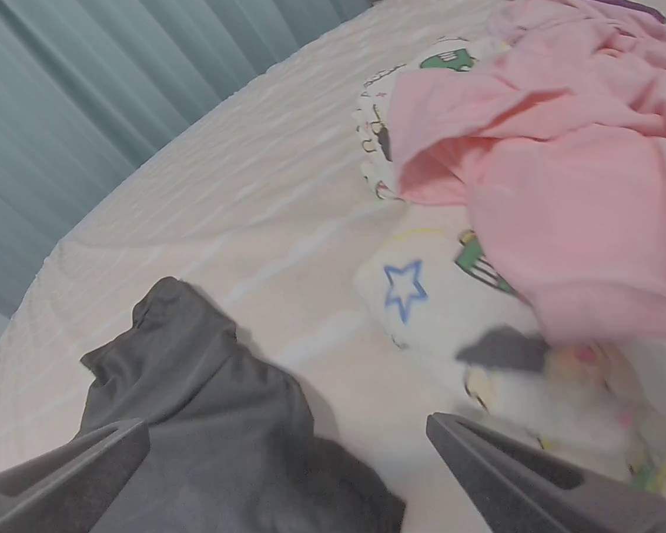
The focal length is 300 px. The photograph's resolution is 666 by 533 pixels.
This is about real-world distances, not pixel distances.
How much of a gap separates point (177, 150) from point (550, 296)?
85.6cm

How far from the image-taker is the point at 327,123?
1.148 feet

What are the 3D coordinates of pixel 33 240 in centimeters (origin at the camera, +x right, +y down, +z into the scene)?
(-170.7, -15.9, 123.3)

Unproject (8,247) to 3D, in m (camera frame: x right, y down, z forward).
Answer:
(-1.908, -0.122, 1.184)

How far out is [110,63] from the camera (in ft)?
2.923

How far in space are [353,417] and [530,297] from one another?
0.091 m

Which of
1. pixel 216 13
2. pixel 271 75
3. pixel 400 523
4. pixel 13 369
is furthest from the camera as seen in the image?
pixel 216 13

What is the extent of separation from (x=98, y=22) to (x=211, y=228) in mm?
1277

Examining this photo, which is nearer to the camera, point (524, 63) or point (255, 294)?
point (524, 63)

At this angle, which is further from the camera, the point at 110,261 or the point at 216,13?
the point at 216,13

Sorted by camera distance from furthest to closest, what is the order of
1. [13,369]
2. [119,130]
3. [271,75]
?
[119,130] > [271,75] > [13,369]

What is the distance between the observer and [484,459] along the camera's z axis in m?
0.068

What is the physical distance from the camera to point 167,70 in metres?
1.002

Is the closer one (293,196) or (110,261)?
(293,196)

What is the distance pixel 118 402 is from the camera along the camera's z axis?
0.191m

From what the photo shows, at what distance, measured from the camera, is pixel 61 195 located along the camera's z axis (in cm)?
114.8

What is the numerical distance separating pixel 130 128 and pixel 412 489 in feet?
4.980

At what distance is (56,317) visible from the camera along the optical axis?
1.366 feet

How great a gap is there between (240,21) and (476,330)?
4.539 feet

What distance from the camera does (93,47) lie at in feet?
2.698

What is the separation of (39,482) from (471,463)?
0.341ft

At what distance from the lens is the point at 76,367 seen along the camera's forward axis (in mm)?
274

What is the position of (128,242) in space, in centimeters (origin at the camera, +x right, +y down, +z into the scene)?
(-34.0, -4.3, 43.8)
